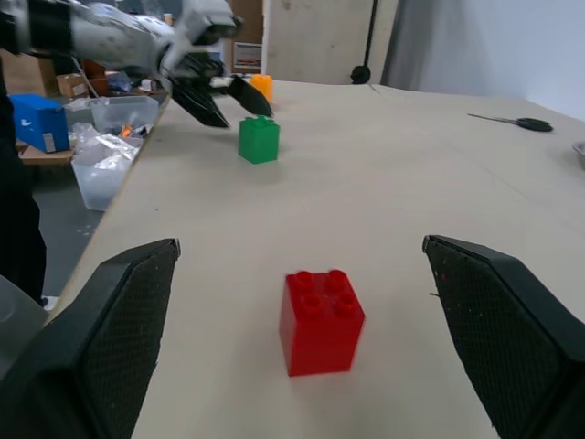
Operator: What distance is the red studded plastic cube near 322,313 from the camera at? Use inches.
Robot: 6.2 in from the camera.
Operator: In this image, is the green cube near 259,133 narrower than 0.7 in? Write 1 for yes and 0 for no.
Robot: 0
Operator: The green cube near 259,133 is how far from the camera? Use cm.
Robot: It's roughly 35.8 cm from the lens.
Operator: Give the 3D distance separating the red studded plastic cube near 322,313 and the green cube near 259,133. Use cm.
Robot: It comes to 24.0 cm.
